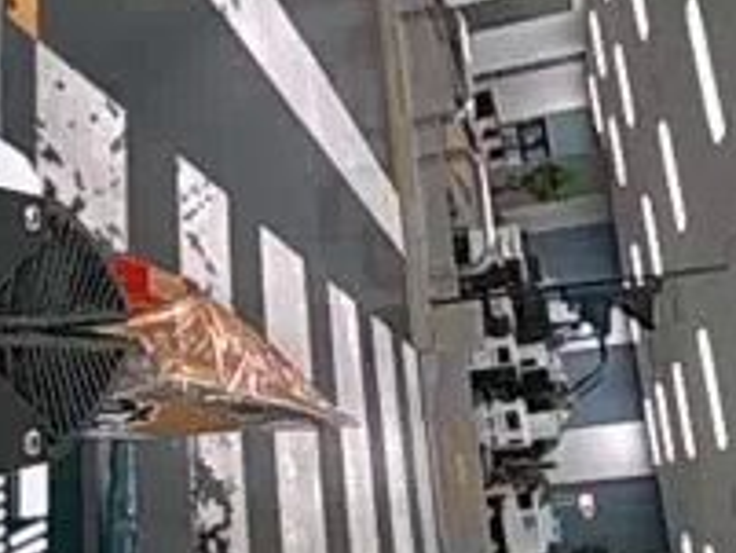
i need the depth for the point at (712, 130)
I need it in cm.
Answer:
669.4
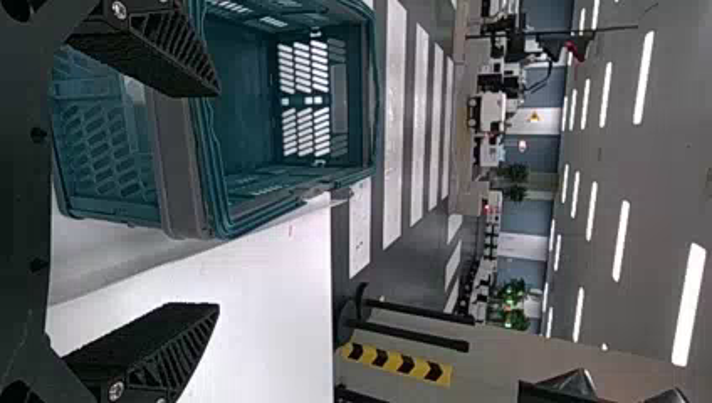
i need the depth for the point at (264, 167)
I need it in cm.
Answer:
52.7
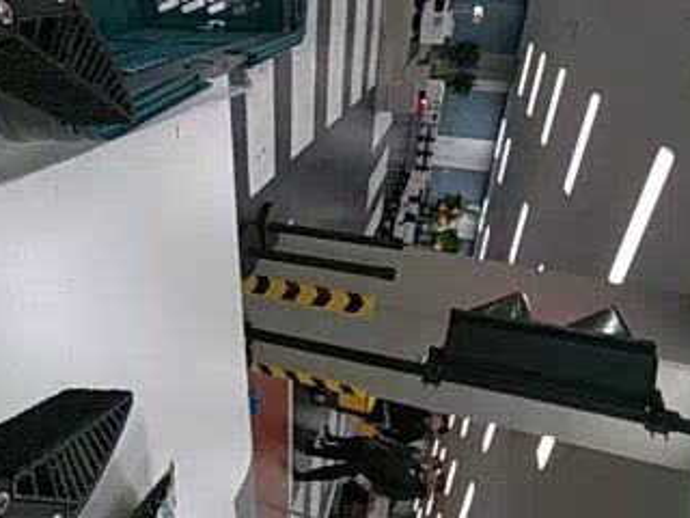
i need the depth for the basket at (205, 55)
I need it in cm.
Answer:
30.1
